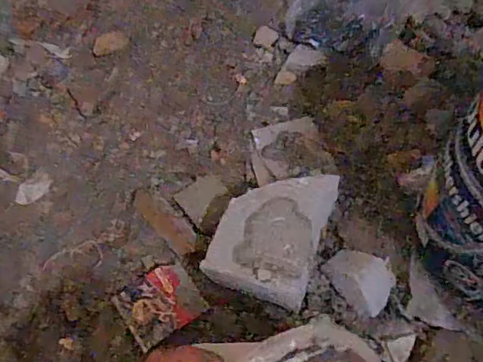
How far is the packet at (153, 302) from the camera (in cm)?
68.6
